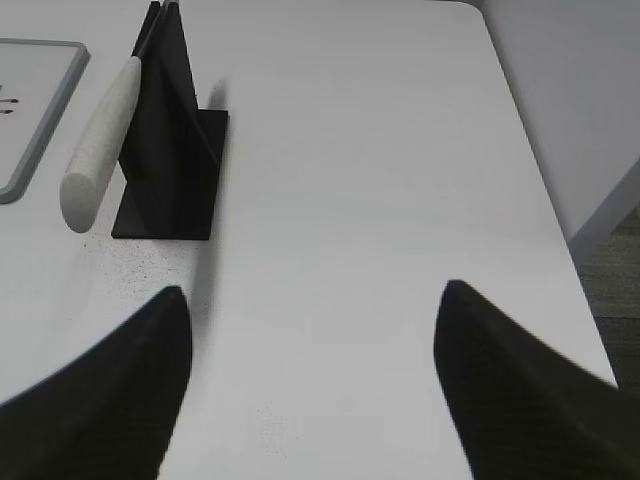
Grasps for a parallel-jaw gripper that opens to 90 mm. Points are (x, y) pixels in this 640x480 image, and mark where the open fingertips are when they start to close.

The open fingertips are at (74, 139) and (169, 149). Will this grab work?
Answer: Yes

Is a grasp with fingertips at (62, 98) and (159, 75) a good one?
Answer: No

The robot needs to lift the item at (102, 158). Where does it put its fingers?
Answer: [[70, 144], [177, 119]]

